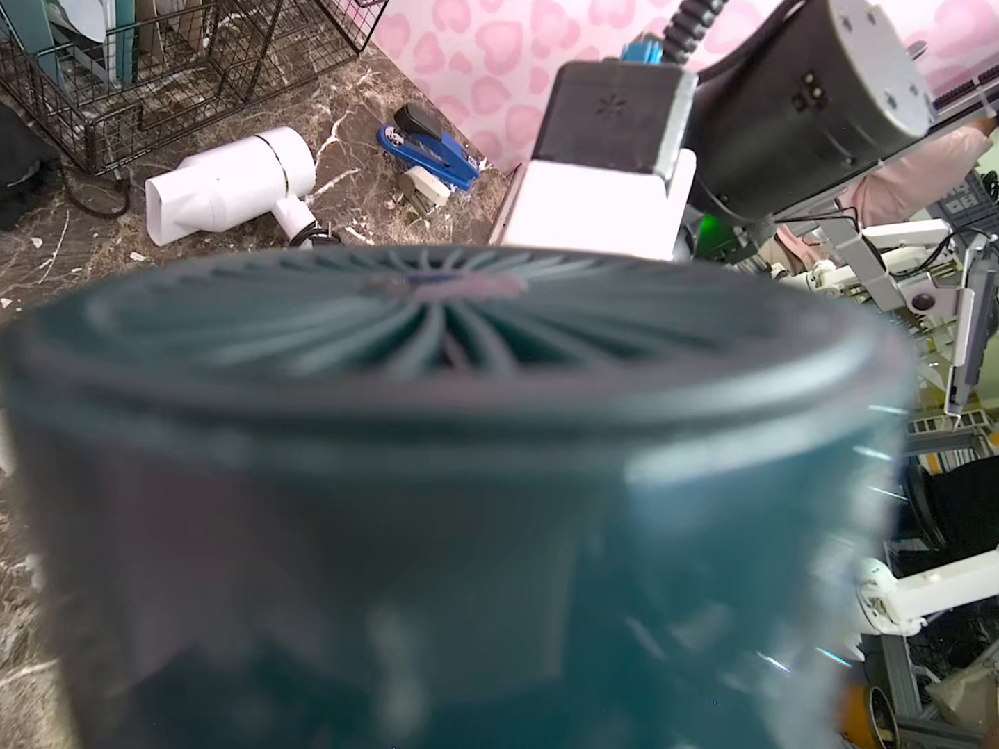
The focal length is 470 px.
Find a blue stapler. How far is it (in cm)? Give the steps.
Position in the image: (413, 140)
Edges: (395, 124), (478, 177)
Apparent size = sqrt((478 - 395)^2 + (177 - 124)^2) = 98 px
Physical size ≈ 13.5 cm
Depth = focal length * physical size / apparent size = 470 * 13.5 / 98 = 64.7 cm
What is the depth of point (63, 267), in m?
0.378
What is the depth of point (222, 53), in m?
0.527
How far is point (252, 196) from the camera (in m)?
0.432
